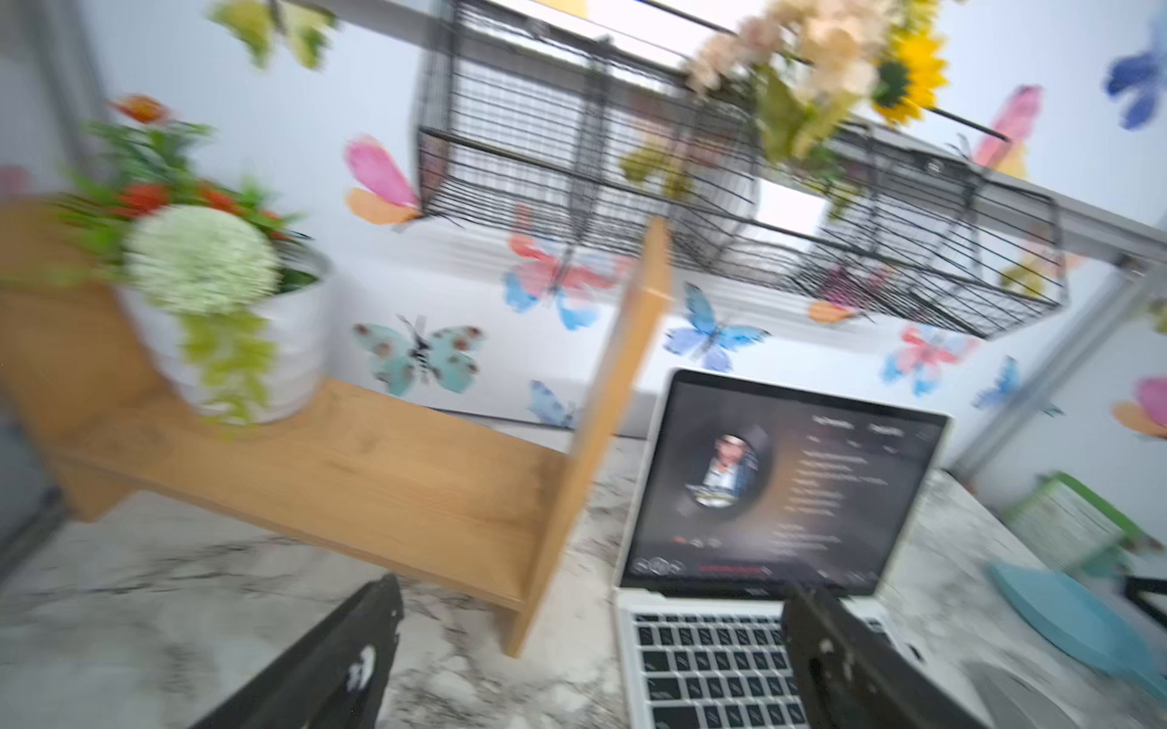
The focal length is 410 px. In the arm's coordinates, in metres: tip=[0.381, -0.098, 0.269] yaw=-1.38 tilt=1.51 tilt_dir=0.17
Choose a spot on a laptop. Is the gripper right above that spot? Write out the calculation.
Laptop: at (758, 661)
Going straight down, the gripper lands: below the picture
Gap right in the picture ≈ 0.217 m
Gap up in the picture ≈ 0.129 m
Picture right, in the arm's axes = (cos(yaw), sin(yaw)) = (cos(-1.38), sin(-1.38)) = (0.190, -0.982)
Picture up, in the arm's axes = (-sin(yaw), cos(yaw)) = (0.982, 0.190)
Move = gap right × picture right + gap up × picture up = 0.217 × (0.190, -0.982) + 0.129 × (0.982, 0.190) = (0.168, -0.189) m
Target = tip + move = (0.381, -0.098) + (0.168, -0.189) = (0.549, -0.287) m
Length of the move = √(0.168² + (-0.189)²) = 0.253 m
Lined up (within 0.02 m)? 0.253 ≥ 0.02, so no
